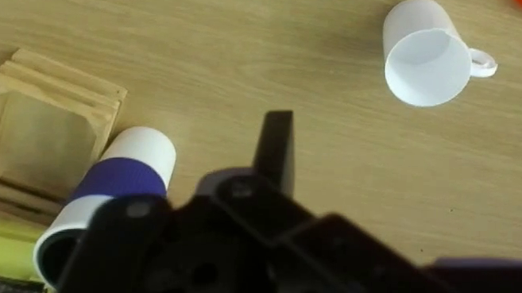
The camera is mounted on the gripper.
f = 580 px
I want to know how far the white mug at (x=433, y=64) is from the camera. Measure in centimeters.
49.6 cm.
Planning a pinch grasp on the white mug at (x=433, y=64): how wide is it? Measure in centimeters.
Close to 9.6 cm.
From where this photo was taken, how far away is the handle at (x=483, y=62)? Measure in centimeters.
I'd say 52.8 cm.
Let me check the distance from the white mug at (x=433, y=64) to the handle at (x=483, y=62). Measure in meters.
Just about 0.059 m.
